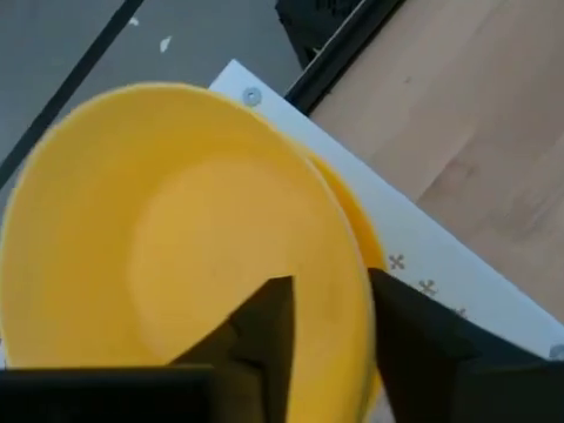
[request] Looking at the gripper, is the yellow bowl located at <165, 229> off to its left or its right?
[reply] Left
[request] The yellow bowl located at <165, 229> — how far ahead of the fingertips along the approach axis, in millimeters?
[reply] 43 millimetres
